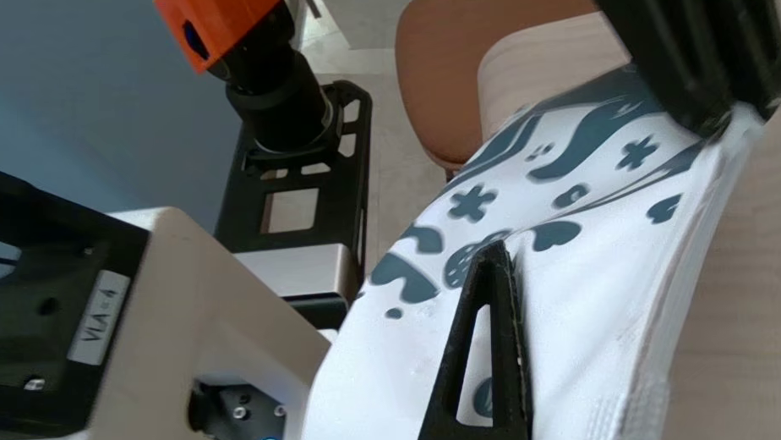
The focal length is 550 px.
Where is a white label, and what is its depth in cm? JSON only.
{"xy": [111, 283], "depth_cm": 22.9}
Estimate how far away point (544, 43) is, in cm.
36.1
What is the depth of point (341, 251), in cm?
51.6
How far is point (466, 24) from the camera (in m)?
0.924
